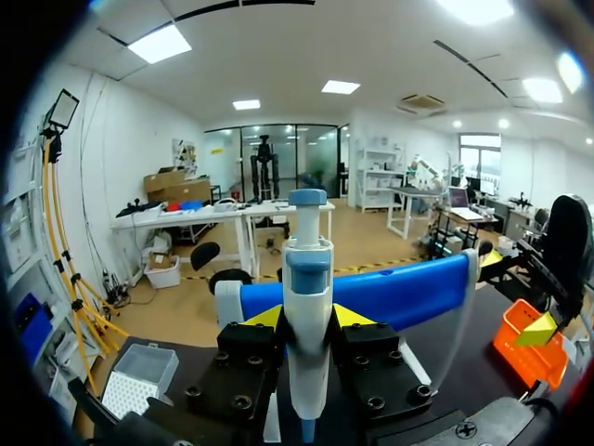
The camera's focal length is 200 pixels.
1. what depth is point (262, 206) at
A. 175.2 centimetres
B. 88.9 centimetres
A
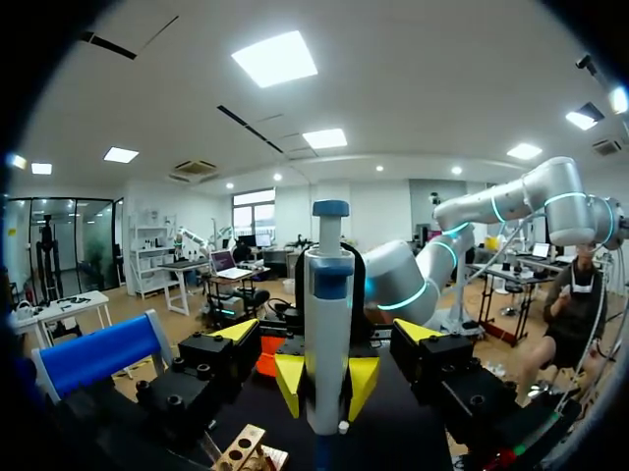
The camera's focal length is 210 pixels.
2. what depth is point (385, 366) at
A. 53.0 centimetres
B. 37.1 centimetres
A
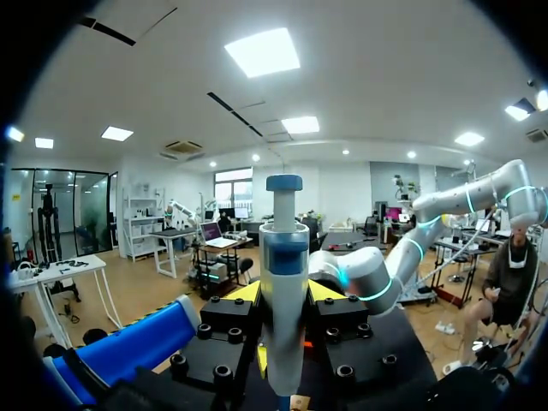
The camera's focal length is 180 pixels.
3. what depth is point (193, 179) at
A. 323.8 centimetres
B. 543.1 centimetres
B
